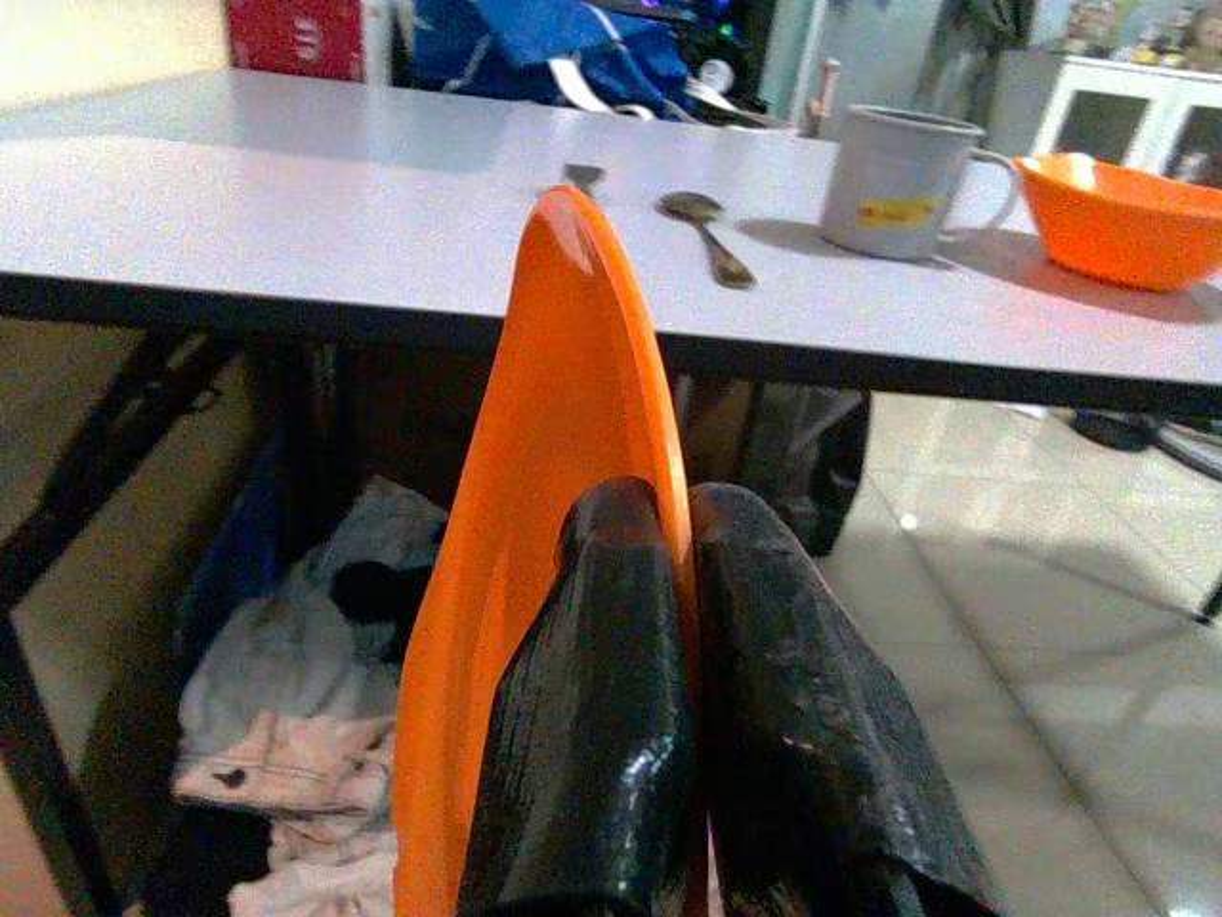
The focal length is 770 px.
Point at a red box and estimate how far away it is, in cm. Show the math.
Pixel: (287, 37)
Edge pixels: (230, 41), (361, 41)
Apparent size = 361 − 230 = 131 px
True size ≈ 14.9 cm
Distance = focal length × true size ÷ apparent size = 770 × 14.9 ÷ 131 = 87.6 cm
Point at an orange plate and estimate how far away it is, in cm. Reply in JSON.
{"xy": [489, 574], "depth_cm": 22.0}
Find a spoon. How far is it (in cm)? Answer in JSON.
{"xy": [694, 209], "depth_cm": 50.0}
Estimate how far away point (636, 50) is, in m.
1.021
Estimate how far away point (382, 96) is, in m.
0.818
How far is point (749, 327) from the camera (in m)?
0.339
